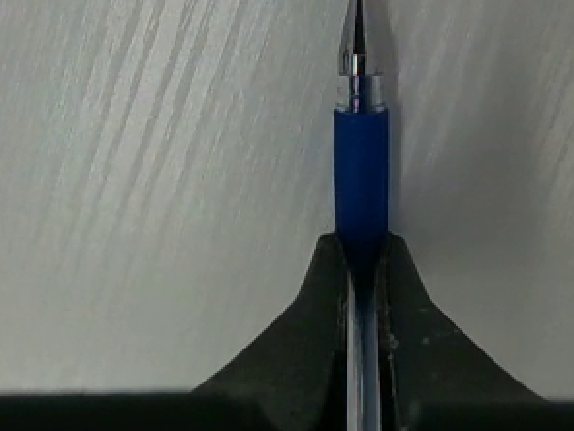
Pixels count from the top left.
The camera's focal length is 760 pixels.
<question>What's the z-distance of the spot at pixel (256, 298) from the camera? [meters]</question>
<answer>The depth is 0.159 m.</answer>
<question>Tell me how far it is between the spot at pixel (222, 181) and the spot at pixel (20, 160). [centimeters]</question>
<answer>Straight line: 4.2 cm.</answer>
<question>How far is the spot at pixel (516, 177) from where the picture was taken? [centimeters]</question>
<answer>The depth is 14.2 cm.</answer>
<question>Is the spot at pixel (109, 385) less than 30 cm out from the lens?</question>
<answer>yes</answer>
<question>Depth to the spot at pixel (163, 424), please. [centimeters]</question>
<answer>The depth is 3.6 cm.</answer>
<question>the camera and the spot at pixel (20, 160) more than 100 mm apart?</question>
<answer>yes</answer>
